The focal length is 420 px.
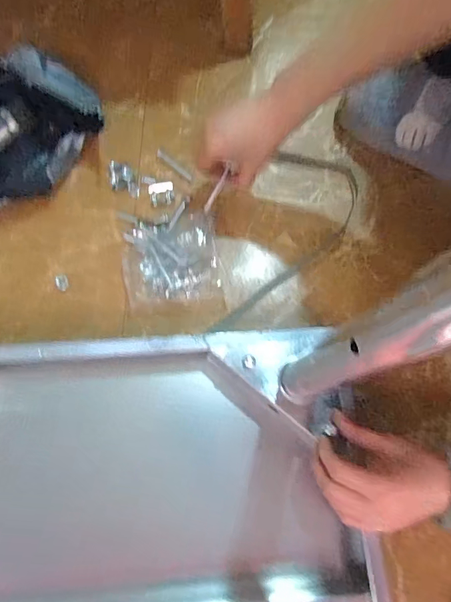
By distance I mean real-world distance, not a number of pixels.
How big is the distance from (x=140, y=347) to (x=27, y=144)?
29.7cm

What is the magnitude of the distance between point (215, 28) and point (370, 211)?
0.342m

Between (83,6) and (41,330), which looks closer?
(41,330)

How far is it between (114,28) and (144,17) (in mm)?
45

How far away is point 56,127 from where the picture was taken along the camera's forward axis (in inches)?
19.05

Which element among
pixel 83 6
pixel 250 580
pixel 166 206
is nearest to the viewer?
pixel 250 580

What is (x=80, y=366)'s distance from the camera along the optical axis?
40.7cm

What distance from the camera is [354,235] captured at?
1.638 feet

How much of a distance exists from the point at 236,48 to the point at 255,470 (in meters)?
0.578

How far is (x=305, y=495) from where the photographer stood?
434mm

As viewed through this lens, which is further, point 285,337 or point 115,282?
point 115,282

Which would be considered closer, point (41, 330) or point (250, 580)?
point (250, 580)

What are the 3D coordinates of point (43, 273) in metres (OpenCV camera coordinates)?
(-0.207, -0.031, 0.460)

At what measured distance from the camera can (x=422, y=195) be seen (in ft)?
1.716

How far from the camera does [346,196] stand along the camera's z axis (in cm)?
52.1

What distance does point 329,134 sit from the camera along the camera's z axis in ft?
1.769

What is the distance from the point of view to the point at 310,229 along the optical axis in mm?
496

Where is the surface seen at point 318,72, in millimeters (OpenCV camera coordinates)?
(86, -213, 401)

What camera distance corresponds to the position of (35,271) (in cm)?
46.0

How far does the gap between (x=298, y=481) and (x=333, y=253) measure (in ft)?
0.827

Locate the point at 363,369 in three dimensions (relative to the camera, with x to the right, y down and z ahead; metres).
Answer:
(0.127, 0.064, 0.399)

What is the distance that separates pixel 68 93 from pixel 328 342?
1.320ft

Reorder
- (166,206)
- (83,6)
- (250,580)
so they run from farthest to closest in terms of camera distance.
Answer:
1. (83,6)
2. (166,206)
3. (250,580)
